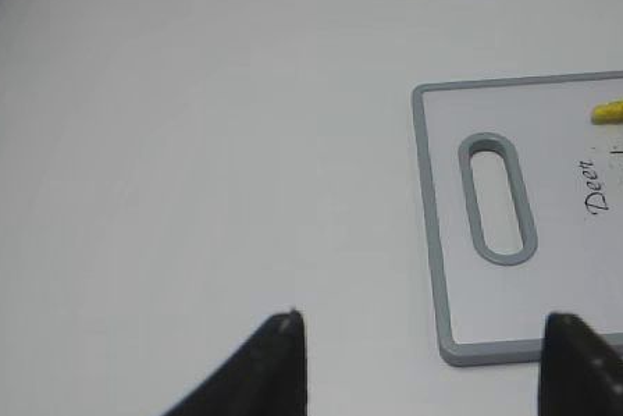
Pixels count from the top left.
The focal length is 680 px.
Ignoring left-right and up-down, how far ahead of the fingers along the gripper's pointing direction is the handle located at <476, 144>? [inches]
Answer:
13.8 in from the fingertips.
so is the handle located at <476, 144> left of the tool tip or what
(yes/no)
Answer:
no
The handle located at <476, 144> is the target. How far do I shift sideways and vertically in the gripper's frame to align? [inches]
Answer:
The gripper should go 1.7 in to the right and 2.6 in down.
